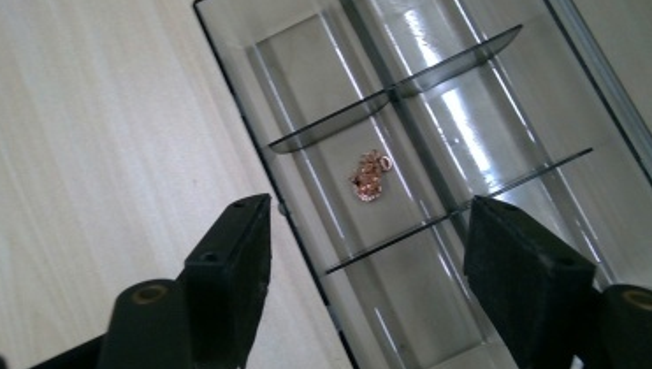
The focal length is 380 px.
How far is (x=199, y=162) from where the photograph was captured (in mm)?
196

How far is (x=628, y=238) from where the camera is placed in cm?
17.2

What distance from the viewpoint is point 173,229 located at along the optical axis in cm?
19.3

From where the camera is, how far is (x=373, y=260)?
0.594ft

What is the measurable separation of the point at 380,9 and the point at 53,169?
0.621 feet

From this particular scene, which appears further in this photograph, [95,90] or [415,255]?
[95,90]

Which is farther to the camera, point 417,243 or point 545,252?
point 417,243

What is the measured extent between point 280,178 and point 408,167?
6.3 centimetres

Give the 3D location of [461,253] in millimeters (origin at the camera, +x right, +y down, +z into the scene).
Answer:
(64, 33, 178)

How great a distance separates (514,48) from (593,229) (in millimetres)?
94

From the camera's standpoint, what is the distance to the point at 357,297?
180 millimetres

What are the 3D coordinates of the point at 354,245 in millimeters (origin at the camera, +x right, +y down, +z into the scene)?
(14, 29, 183)

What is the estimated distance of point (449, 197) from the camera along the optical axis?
181 millimetres

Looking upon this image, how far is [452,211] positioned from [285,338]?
100 mm

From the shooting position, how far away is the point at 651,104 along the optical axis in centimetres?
17.7

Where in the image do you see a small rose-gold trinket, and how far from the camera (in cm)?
(369,174), 18.5 cm

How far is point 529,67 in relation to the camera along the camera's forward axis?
0.18 metres
